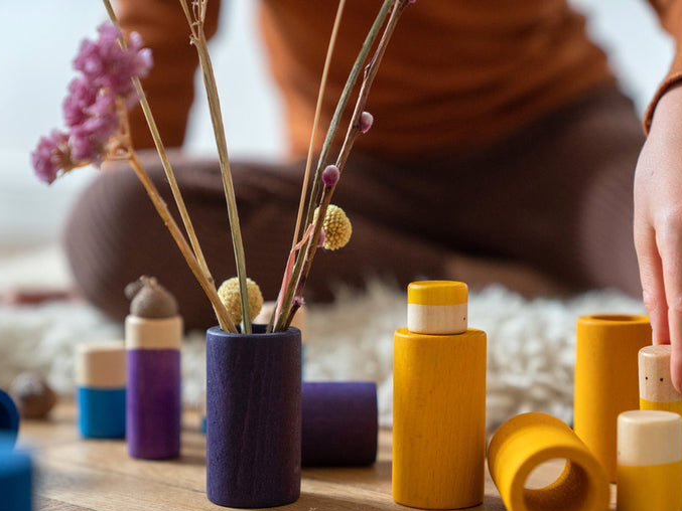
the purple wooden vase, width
40 millimetres.
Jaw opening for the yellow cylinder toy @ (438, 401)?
38 millimetres.
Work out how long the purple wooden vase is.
76 millimetres.
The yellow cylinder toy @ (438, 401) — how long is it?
97 millimetres.
